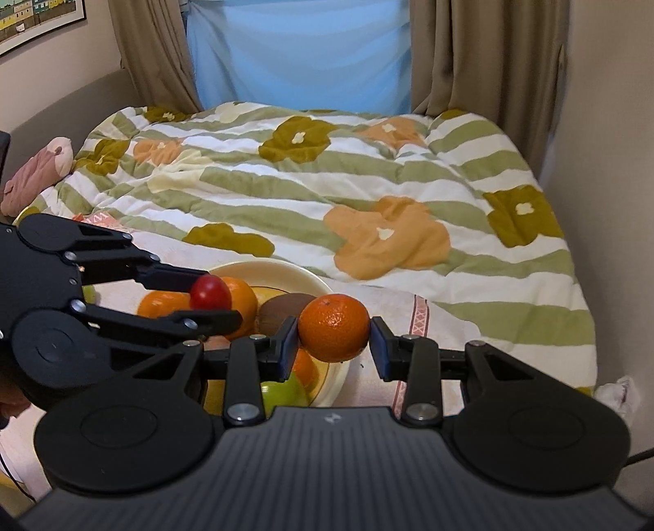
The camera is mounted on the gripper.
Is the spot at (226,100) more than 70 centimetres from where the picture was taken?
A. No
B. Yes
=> B. Yes
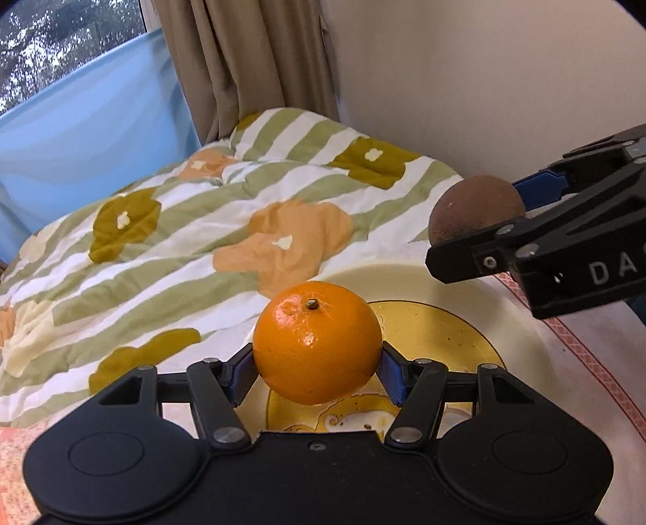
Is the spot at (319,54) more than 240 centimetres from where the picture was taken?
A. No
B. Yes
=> A. No
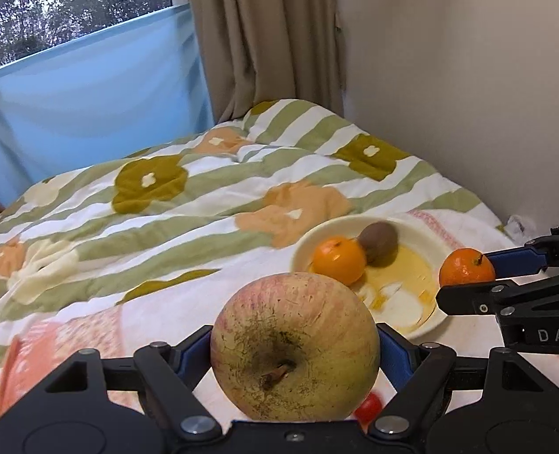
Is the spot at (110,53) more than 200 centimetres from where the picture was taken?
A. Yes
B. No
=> B. No
